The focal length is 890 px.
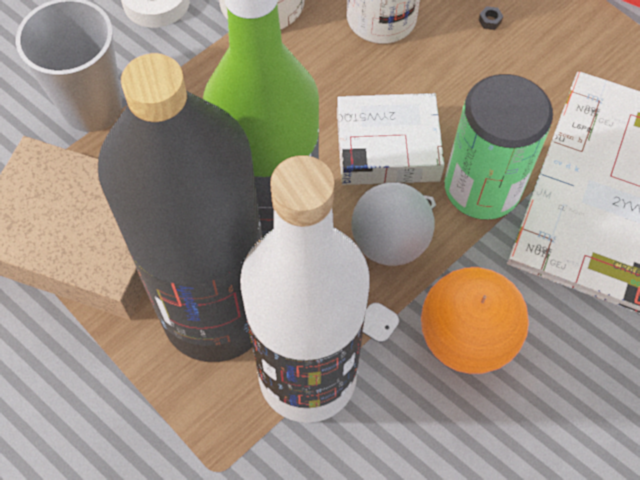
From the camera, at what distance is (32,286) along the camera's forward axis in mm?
726

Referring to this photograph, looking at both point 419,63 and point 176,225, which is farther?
point 419,63

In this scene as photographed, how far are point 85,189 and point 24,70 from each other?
176 millimetres

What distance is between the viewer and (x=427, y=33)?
2.765ft

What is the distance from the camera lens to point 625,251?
0.730 metres

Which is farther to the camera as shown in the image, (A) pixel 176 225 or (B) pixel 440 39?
(B) pixel 440 39

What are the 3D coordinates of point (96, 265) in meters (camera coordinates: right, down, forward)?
(-0.173, 0.020, 0.690)

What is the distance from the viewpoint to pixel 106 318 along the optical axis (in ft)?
2.347

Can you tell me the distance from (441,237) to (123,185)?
0.338 metres

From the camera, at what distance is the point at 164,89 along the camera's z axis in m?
0.436

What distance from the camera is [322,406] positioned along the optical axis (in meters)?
0.645

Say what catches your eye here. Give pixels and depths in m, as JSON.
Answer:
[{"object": "key", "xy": [379, 322], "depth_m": 0.711}]

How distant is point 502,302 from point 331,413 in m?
0.153

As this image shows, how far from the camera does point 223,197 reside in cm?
49.2

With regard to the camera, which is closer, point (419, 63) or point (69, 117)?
point (69, 117)

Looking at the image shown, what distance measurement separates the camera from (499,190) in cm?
70.6

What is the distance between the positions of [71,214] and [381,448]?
304 mm

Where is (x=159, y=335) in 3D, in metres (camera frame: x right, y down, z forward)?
(-0.128, 0.076, 0.709)
